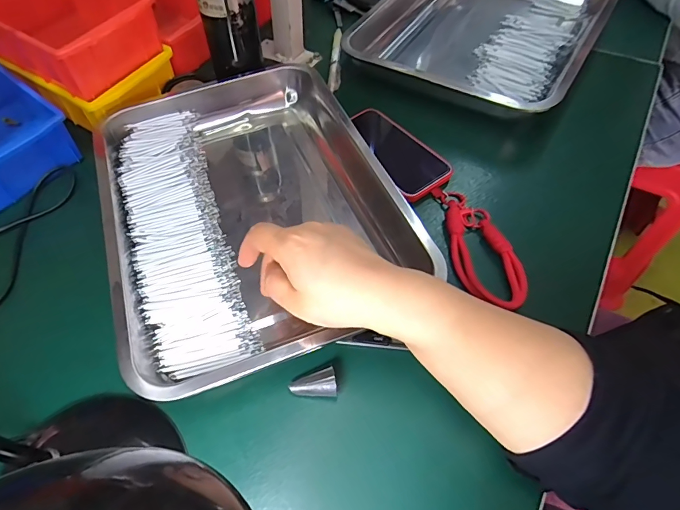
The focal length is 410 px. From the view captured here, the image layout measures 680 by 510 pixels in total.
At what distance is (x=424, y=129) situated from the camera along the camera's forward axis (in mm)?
556

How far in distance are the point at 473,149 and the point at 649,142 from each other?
0.530 meters

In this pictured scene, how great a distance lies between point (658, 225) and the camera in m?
1.055

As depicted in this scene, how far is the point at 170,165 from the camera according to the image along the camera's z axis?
0.406 m

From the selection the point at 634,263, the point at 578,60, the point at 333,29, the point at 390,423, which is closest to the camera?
the point at 390,423

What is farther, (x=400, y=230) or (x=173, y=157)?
(x=173, y=157)

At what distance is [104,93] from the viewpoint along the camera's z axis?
43.6cm

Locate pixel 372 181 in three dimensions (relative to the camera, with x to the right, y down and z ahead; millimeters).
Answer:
(29, -70, 393)

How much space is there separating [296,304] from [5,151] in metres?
0.357

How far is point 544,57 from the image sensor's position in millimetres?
554

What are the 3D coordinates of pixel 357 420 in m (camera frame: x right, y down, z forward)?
(0.012, 0.126, 0.314)

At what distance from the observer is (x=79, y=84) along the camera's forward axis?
1.331ft

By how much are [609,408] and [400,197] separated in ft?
0.688

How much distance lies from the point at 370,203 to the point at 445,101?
0.719 feet

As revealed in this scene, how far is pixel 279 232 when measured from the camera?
11.05 inches

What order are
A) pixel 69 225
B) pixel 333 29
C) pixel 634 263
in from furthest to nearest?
pixel 634 263
pixel 333 29
pixel 69 225

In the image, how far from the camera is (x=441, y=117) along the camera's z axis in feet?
1.759

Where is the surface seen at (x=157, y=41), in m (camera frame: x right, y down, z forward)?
(-0.215, -0.251, 0.462)

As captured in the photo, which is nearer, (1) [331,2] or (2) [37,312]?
(2) [37,312]

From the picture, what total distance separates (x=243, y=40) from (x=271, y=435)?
16.86 inches

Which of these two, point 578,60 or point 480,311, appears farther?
point 578,60

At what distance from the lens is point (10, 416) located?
0.295 meters

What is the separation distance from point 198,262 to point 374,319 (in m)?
0.175
